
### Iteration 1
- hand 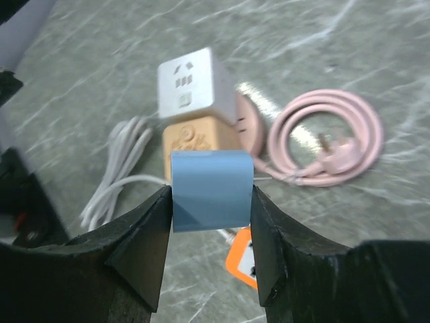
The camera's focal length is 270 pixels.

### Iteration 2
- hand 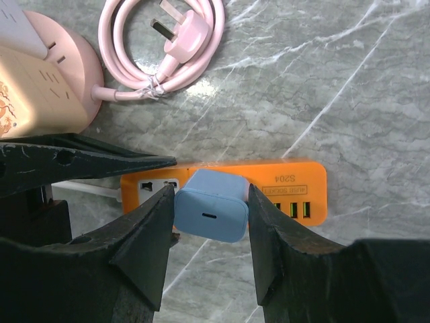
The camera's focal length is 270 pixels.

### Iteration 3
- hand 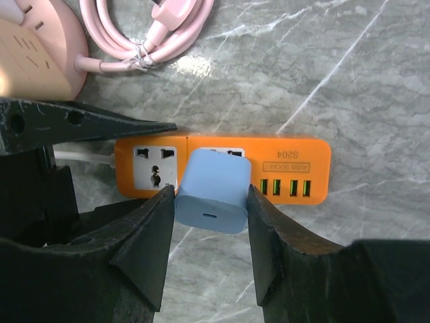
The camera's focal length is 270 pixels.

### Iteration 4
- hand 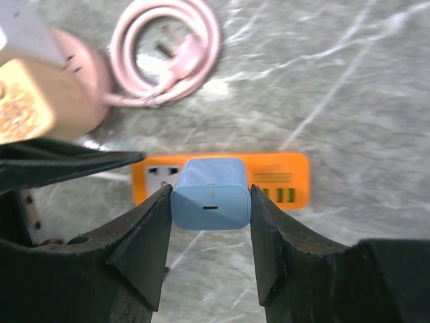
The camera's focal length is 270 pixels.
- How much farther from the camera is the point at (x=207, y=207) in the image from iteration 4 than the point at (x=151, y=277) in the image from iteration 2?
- 3.8 cm
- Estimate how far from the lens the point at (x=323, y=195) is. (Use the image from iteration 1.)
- 26.7 cm
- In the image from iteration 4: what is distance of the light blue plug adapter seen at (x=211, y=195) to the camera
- 13.7 cm
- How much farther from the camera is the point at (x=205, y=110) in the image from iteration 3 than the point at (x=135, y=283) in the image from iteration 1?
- 13.2 cm
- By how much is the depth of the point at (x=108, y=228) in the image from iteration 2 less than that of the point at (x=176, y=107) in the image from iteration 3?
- 13.0 cm
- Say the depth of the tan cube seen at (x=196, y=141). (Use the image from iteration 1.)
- 23.3 cm
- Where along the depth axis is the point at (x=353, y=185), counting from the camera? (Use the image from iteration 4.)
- 24.7 cm
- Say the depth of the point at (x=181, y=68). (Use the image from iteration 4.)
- 22.5 cm
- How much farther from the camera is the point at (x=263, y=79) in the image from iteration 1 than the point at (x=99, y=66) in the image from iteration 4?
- 6.6 cm
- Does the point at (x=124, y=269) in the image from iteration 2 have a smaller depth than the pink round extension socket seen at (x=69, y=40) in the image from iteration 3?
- yes
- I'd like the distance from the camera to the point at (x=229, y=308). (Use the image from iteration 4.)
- 28.1 cm
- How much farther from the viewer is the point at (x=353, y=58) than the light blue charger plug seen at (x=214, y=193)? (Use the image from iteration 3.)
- 5.5 cm
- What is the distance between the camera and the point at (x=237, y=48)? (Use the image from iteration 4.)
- 24.6 cm
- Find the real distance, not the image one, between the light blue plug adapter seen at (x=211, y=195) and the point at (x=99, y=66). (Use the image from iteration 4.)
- 18.4 cm
